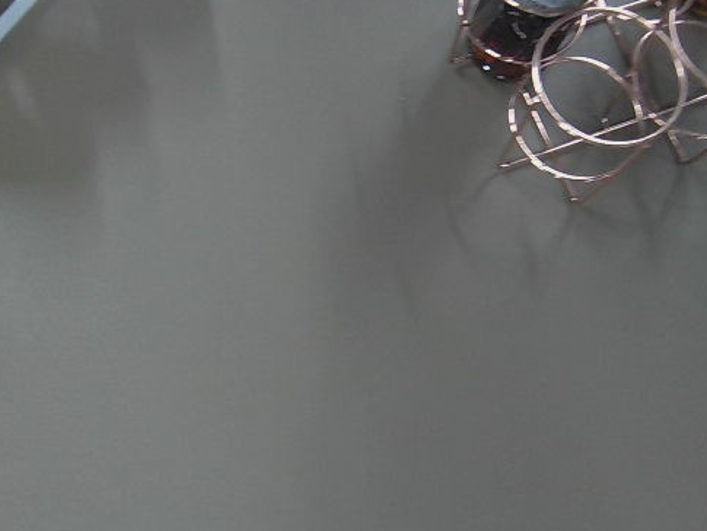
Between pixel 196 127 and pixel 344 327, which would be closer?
pixel 344 327

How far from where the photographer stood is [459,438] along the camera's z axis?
440 mm

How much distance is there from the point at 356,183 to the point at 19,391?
0.262 metres

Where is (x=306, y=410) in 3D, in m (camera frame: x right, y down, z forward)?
(-0.030, 0.094, 0.443)

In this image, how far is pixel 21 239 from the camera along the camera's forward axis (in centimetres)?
46.6

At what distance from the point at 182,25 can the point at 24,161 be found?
0.495ft

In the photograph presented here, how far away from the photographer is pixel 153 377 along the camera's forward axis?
0.447 m

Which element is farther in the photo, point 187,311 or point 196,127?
point 196,127

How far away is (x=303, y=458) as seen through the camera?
1.431 feet

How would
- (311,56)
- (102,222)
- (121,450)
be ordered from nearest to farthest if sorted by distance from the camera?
(121,450) < (102,222) < (311,56)

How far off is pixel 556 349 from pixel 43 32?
1.423 feet

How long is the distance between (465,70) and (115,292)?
295 mm

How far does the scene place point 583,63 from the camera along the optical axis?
503mm

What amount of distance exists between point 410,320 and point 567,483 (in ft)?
0.474

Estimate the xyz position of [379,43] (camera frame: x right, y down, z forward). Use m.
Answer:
(0.020, -0.166, 0.504)

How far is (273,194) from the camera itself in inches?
18.74

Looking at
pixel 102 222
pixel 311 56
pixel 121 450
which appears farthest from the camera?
pixel 311 56

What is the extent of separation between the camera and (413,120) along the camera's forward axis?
49.0 centimetres

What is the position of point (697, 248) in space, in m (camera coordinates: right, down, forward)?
(0.241, -0.012, 0.471)

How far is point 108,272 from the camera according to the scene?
0.462 metres

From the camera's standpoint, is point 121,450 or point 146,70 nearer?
point 121,450

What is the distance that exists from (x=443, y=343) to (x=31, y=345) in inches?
10.73

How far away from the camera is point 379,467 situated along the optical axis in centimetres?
43.6
